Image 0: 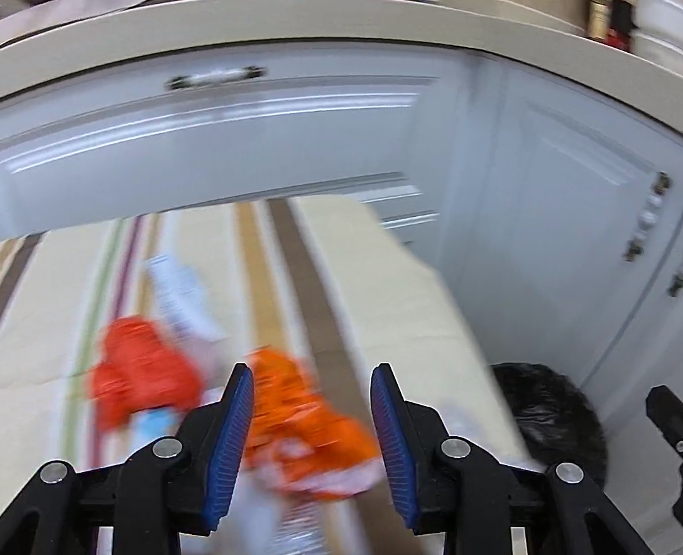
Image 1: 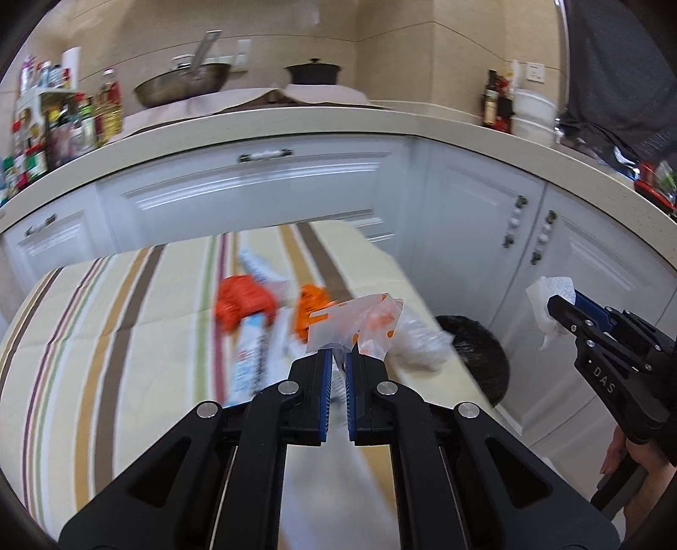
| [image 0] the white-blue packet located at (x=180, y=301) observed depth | 23.0 centimeters. |
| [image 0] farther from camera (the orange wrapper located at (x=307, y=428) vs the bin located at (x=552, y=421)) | The bin. |
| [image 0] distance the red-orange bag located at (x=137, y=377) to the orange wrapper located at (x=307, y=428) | 9.0 centimeters. |
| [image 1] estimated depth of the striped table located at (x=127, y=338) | 23.3 centimeters. |
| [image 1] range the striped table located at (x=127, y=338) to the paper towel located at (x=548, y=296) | 44.2 centimeters. |
